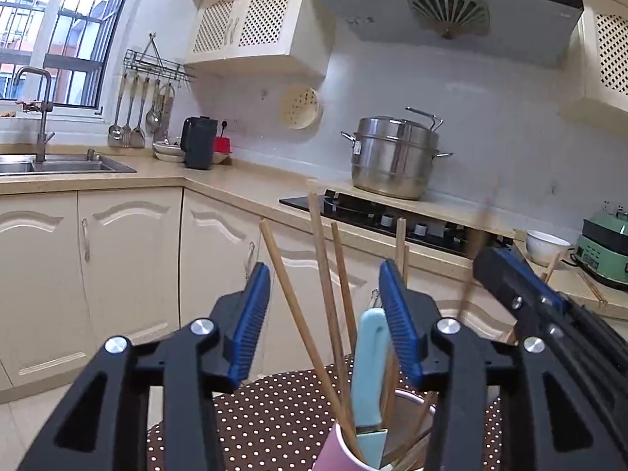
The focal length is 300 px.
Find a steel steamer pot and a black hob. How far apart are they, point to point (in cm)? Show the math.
Steel steamer pot: at (391, 158), depth ≈ 90.4 cm
Black hob: at (369, 211), depth ≈ 91.5 cm
Difference in the image plane ≈ 17.8 cm
Depth difference = 91.5 - 90.4 = 1.1 cm
Distance = √(difference in the image plane² + depth difference²) = √(17.8² + 1.1²) = 17.8 cm
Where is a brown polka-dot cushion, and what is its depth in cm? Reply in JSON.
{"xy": [262, 418], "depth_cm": 24.3}
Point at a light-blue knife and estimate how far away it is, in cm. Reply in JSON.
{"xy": [369, 370], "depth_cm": 16.9}
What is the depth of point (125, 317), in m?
0.89
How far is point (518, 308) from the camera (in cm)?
9.5
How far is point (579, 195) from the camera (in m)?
0.88
